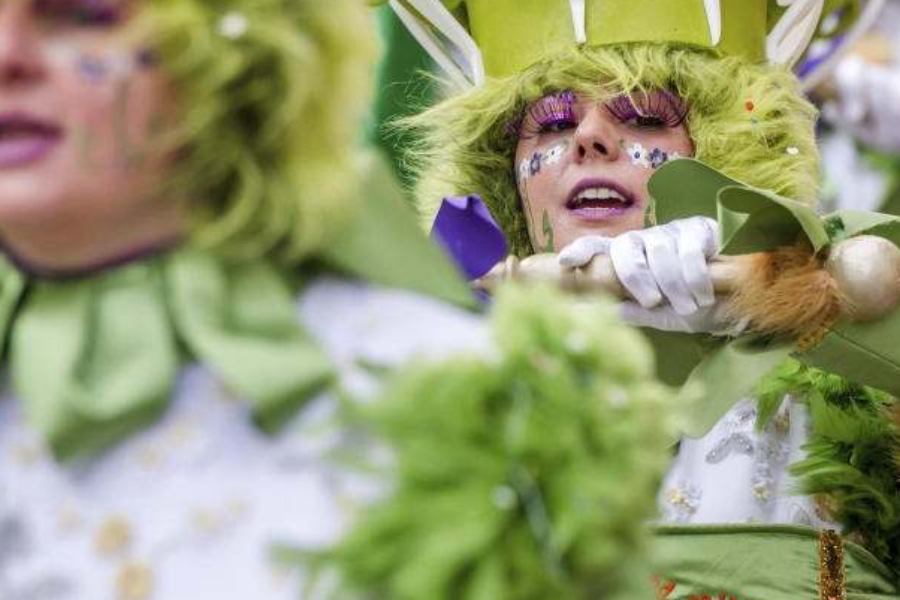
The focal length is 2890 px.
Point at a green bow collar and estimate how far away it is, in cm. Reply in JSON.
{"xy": [88, 344], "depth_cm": 190.9}
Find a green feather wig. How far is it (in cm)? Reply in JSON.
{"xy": [217, 77], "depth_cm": 189.9}
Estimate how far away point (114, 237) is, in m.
1.924
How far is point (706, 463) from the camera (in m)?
2.505
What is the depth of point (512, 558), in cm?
177.5
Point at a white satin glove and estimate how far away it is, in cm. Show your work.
Pixel: (660, 273)
Edge pixels: (574, 240), (713, 295)
Size in the image = sqrt((713 - 574)**2 + (295 - 240)**2) = 149 px
Actual size ~ 11.5 cm
Distance from the camera = focal length * actual size / size in the image = 2890 * 11.5 / 149 = 223.1 cm
